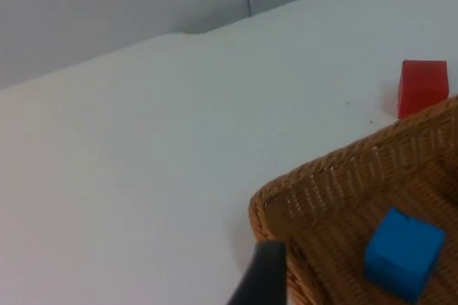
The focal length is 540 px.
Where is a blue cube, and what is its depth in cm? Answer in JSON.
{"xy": [403, 250], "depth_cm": 44.3}
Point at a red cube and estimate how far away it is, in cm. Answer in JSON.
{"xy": [425, 85], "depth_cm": 58.9}
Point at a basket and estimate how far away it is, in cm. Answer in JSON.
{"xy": [325, 208], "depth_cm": 52.7}
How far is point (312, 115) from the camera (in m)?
0.643
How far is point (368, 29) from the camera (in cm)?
75.0
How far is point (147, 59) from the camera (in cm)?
74.7
